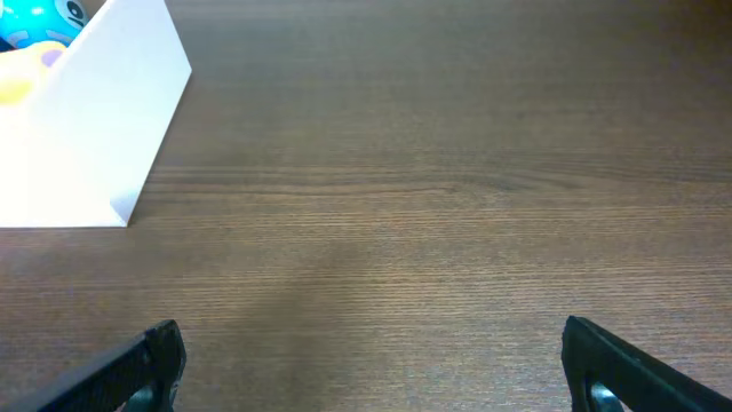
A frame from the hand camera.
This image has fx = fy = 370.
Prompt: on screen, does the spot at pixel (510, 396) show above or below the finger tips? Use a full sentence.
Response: In the photo, the spot at pixel (510, 396) is below the finger tips.

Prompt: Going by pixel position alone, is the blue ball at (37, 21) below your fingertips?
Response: No.

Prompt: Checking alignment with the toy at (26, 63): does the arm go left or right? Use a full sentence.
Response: The toy at (26, 63) is positioned to the gripper's left.

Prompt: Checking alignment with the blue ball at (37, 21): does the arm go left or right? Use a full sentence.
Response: The blue ball at (37, 21) is positioned to the gripper's left.

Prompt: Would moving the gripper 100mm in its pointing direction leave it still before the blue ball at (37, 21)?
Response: Yes

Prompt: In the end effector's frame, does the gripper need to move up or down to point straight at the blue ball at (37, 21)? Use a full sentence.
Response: To aim directly at the blue ball at (37, 21), the end effector must shift, in its own frame, up.

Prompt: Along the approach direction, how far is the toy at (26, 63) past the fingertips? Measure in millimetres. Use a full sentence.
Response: Looking down the gripper's axis, the fingertips are behind the toy at (26, 63) by 158mm.

